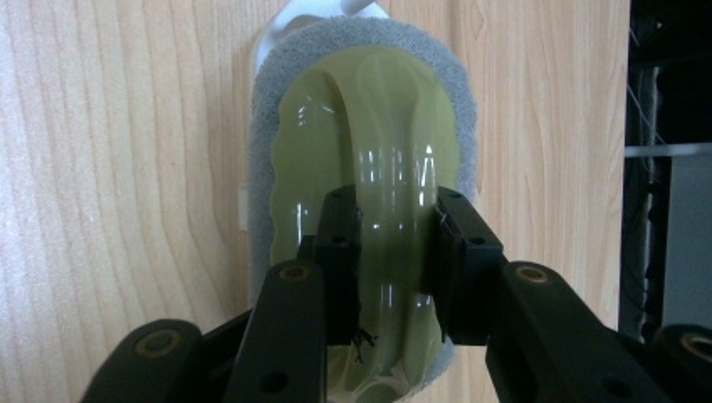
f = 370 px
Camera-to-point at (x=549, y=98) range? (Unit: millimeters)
About 259 millimeters from the camera.
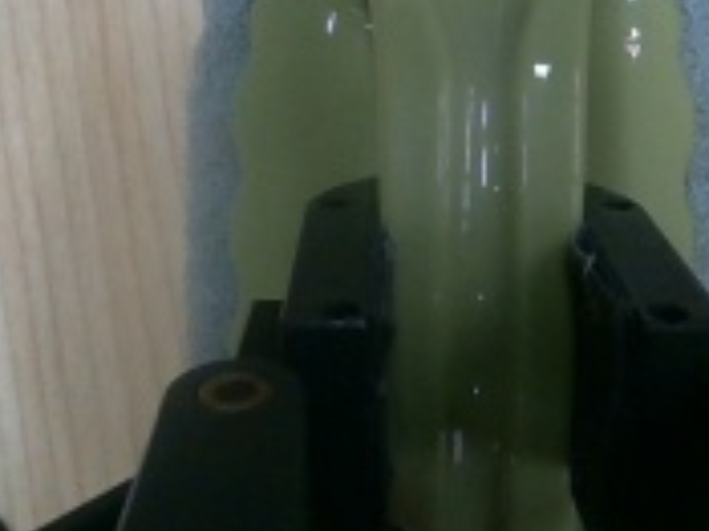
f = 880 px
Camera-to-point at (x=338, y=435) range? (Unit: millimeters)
About 78 millimeters from the camera.
